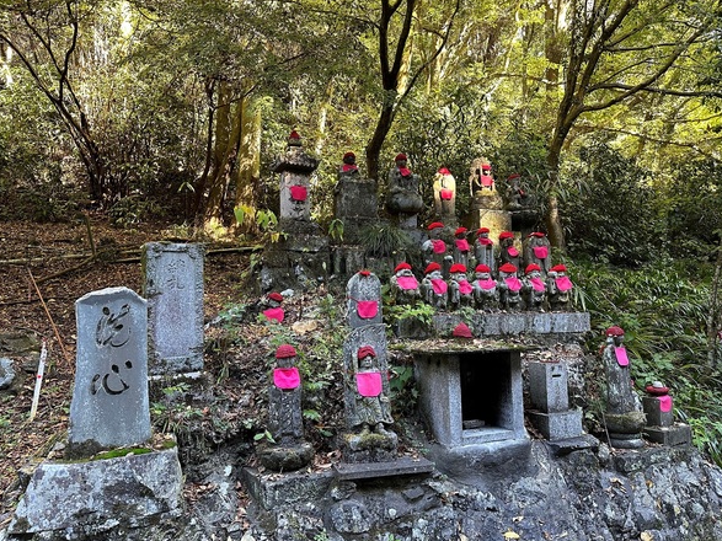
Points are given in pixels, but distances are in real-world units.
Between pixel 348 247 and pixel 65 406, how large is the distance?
14.8 ft

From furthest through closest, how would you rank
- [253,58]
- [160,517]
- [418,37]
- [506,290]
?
[418,37]
[253,58]
[506,290]
[160,517]

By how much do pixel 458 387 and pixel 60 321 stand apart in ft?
19.6

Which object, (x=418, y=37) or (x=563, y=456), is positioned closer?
(x=563, y=456)

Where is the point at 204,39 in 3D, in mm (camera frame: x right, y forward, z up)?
(-2530, 8331, 3734)

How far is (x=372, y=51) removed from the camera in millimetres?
12347

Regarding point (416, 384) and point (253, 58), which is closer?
point (416, 384)

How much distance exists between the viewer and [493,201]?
9.36 meters

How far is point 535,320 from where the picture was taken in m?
7.20

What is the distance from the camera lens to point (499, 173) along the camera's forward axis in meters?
11.8

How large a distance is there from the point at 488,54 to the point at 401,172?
928 centimetres

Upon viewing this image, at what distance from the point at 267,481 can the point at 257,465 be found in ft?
1.32

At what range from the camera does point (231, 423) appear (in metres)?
5.09

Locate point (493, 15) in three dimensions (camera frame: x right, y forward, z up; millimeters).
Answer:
(3110, 12095, 5978)

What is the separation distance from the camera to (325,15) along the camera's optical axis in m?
9.39

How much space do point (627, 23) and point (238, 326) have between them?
1025 cm

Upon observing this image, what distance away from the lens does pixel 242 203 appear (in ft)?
38.2

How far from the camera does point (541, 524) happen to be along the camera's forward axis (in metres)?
5.05

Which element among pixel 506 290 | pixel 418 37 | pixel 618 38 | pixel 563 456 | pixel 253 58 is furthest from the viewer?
pixel 418 37

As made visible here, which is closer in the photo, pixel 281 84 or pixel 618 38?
pixel 281 84

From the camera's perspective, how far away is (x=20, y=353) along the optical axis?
21.1 ft

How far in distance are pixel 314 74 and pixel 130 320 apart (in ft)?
20.6

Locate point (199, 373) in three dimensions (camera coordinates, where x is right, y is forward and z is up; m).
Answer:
(-1.70, 5.41, -1.08)
